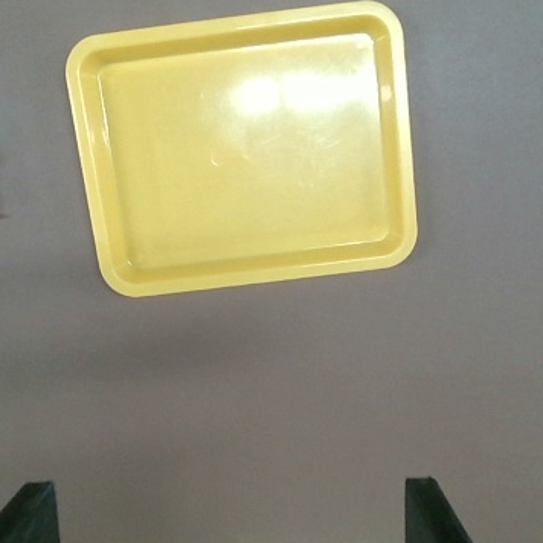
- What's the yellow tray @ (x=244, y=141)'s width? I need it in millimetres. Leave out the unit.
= 335
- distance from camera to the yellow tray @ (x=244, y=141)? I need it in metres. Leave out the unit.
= 0.62
